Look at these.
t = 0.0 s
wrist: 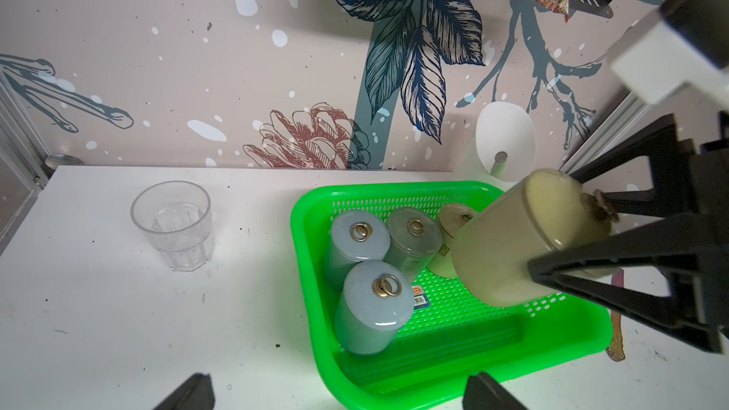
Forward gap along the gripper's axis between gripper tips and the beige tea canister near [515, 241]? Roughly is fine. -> approx. 97 mm
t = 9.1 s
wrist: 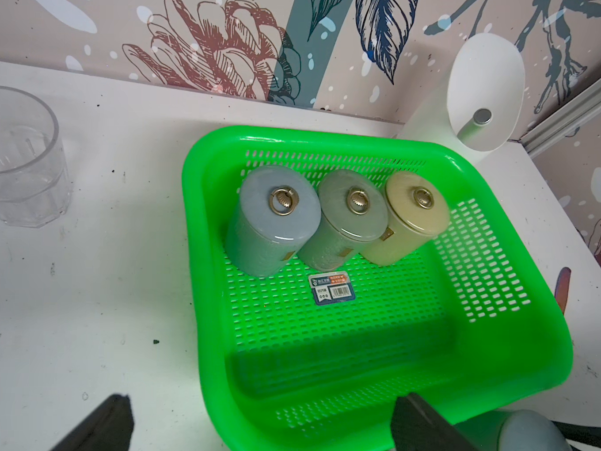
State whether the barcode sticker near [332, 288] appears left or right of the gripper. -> right
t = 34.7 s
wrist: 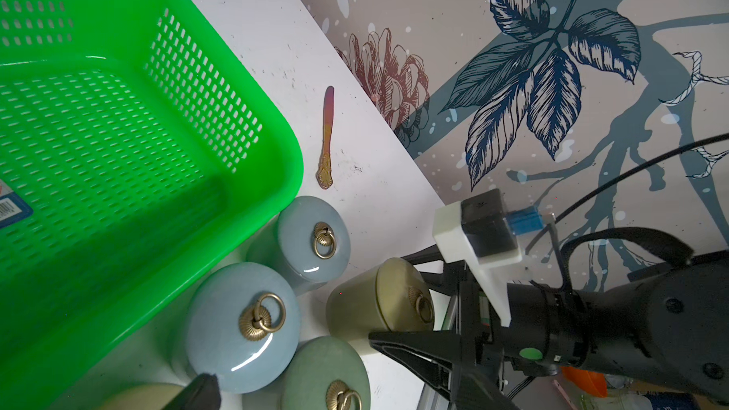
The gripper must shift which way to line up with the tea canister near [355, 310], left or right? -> right
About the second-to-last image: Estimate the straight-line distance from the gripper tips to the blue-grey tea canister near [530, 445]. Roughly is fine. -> approx. 261 mm
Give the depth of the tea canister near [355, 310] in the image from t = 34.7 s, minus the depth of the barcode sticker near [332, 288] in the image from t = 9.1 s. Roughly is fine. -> -91 mm
